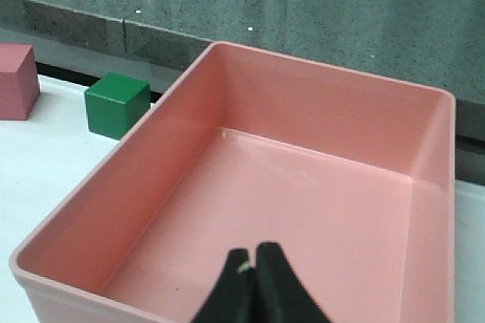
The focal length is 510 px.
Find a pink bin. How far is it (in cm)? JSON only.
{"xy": [322, 160], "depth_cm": 53.7}
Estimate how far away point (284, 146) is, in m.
0.551
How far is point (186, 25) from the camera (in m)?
0.559
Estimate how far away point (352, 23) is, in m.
0.616
